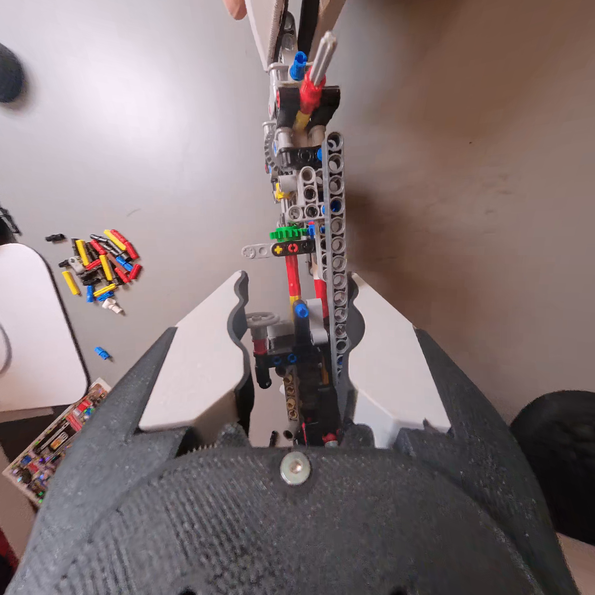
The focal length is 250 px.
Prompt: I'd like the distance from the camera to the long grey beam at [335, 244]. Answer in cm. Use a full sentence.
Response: Measured from the camera, the long grey beam at [335, 244] is 11.1 centimeters away.

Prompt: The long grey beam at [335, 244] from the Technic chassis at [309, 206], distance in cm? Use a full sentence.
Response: As the crow flies, the long grey beam at [335, 244] to the Technic chassis at [309, 206] is 2.1 centimeters.

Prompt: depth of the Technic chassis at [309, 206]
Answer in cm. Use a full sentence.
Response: The image puts the Technic chassis at [309, 206] at a depth of 11.3 centimeters.

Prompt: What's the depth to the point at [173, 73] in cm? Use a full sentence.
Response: The point at [173, 73] sits 19.4 centimeters from the camera.

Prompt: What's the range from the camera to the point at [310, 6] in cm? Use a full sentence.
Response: Measured from the camera, the point at [310, 6] is 10.3 centimeters away.

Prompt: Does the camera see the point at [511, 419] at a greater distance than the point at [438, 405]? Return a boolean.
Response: True

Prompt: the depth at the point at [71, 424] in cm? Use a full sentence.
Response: The camera is separated from the point at [71, 424] by 27.5 centimeters.

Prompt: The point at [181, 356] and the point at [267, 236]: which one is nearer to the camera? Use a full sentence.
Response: Checking the point at [181, 356] against the point at [267, 236], the one with less depth is the point at [181, 356].

